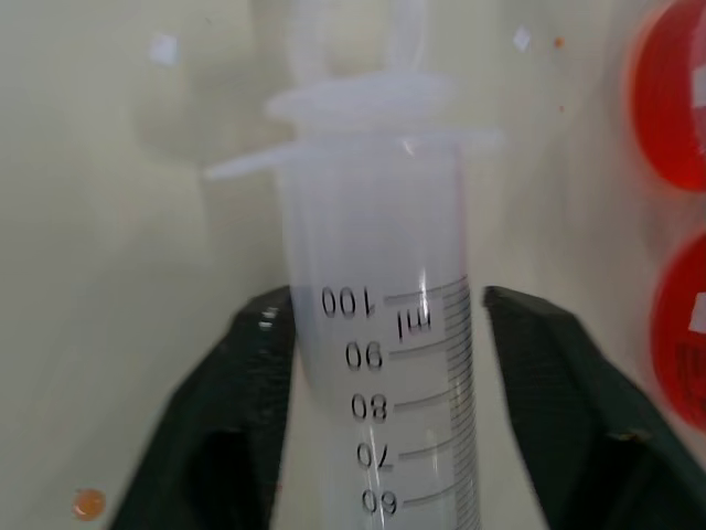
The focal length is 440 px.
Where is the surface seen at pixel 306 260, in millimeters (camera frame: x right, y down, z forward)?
(-10, -2, 90)

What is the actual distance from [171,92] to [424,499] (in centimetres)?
10.6

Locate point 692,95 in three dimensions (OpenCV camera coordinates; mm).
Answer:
(103, -52, 130)

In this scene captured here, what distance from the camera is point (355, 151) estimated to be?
8.1 cm

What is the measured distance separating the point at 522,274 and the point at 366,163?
76mm

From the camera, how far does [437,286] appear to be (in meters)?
0.086

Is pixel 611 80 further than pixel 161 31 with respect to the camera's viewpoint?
Yes

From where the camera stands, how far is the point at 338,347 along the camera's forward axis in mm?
90

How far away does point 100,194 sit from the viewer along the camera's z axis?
94 millimetres

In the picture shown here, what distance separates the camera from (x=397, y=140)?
8.1cm

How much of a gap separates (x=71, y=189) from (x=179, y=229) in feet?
0.077

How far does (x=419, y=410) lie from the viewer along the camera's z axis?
0.293 feet

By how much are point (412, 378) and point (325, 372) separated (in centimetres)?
1.8

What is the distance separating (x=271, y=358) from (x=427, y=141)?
0.050 meters

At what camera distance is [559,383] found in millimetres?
69

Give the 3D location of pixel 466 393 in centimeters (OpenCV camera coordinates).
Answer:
(2.4, 2.7, 9.4)

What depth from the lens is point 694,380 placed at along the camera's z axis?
0.140 m

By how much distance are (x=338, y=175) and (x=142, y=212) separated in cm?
4.7

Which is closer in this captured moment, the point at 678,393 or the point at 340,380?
the point at 340,380

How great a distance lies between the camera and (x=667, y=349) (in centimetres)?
14.7

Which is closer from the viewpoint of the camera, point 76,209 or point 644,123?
point 76,209
